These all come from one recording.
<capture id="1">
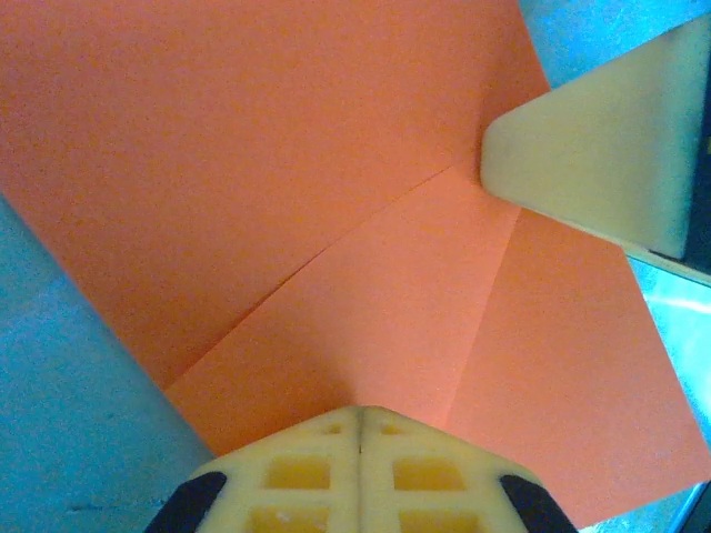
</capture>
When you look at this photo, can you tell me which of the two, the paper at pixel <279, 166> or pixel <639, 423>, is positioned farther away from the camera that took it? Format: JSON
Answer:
{"estimate": "pixel <639, 423>"}
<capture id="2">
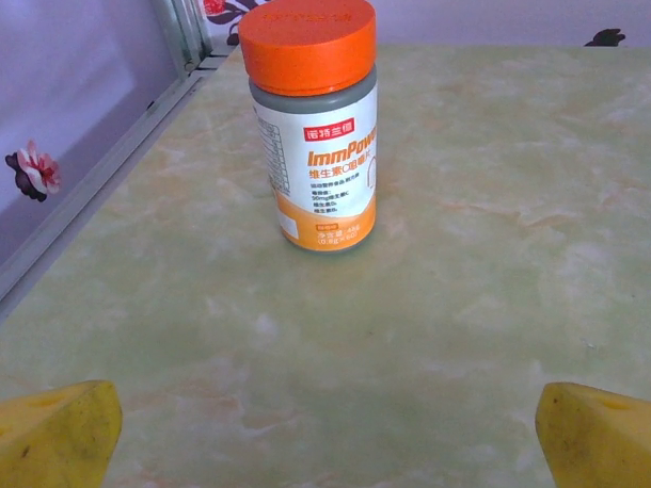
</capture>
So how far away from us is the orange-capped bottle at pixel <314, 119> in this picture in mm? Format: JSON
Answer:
{"estimate_mm": 163}
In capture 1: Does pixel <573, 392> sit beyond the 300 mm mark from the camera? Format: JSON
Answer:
{"estimate": false}
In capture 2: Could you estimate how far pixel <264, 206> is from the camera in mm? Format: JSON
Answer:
{"estimate_mm": 252}
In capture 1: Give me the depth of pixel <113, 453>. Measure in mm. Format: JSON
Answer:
{"estimate_mm": 67}
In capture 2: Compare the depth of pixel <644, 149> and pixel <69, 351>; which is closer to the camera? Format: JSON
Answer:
{"estimate": "pixel <69, 351>"}
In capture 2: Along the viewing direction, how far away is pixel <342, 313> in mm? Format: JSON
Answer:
{"estimate_mm": 196}
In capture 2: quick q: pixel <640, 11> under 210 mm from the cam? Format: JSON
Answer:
{"estimate": false}
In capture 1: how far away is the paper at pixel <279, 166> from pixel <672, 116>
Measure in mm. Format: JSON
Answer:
{"estimate_mm": 61}
